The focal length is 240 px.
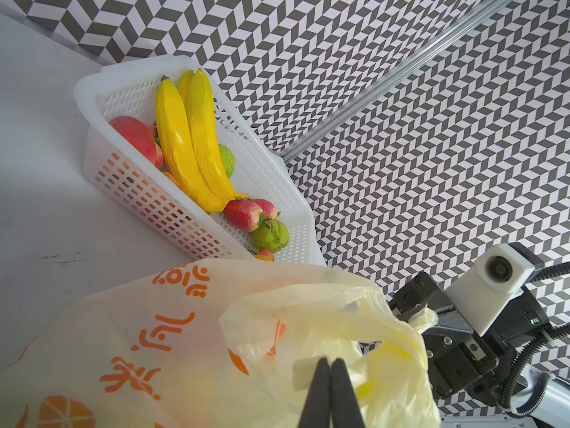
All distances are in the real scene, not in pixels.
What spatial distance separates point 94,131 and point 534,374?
0.518 metres

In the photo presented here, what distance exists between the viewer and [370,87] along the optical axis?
0.726m

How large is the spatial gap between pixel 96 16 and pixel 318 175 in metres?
0.590

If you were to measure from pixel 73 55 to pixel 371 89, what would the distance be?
663 mm

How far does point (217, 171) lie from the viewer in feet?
1.305

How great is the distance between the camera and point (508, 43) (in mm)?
580

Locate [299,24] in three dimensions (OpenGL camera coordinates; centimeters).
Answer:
(3.6, 34.4, -49.8)

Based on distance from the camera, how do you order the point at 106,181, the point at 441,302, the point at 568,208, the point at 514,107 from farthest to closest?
the point at 514,107 → the point at 568,208 → the point at 106,181 → the point at 441,302

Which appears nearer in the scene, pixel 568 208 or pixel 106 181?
pixel 106 181

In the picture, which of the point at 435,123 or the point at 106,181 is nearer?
the point at 106,181

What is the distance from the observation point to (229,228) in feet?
1.534

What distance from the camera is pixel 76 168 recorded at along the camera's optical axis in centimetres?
32.9

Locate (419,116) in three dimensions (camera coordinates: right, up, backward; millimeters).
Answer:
(407, 272, -680)

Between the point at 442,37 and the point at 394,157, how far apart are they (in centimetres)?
31.8

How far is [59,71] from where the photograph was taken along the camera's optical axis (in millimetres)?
373

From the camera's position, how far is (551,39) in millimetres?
533

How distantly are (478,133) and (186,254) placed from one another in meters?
0.761

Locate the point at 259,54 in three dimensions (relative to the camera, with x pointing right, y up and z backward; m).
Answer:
(-0.044, 0.300, -0.528)

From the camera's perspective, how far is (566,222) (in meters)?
0.490

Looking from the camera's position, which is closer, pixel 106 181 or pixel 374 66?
pixel 106 181

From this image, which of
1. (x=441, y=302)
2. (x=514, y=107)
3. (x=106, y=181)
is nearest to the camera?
(x=441, y=302)

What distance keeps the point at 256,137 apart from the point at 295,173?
15.92 inches

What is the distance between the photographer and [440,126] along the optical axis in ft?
2.136
